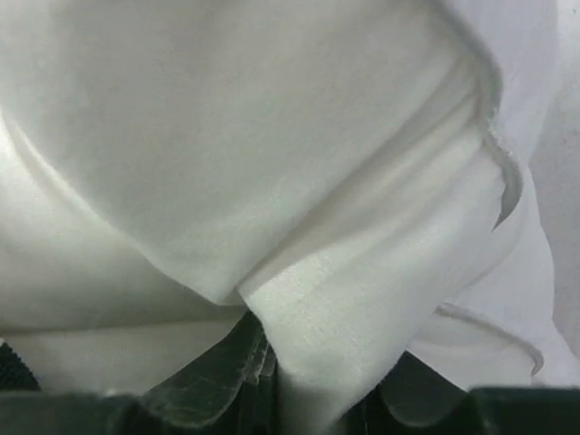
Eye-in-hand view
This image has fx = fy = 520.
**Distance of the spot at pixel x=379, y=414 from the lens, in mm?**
64 mm

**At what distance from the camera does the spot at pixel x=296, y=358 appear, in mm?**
90 mm

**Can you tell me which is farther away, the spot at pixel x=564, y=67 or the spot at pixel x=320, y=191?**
the spot at pixel x=564, y=67

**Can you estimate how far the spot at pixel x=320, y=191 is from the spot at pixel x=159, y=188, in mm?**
36 mm

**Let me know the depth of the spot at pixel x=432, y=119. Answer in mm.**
103 mm

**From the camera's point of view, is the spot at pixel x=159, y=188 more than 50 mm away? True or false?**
true

